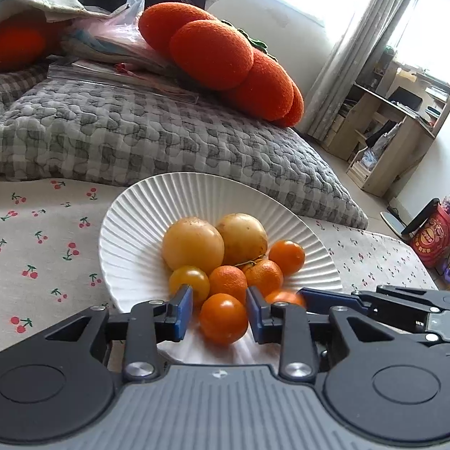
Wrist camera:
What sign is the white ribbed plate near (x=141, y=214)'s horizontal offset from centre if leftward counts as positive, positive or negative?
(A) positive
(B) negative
A
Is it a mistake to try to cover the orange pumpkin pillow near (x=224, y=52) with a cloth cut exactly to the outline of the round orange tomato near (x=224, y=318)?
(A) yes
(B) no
A
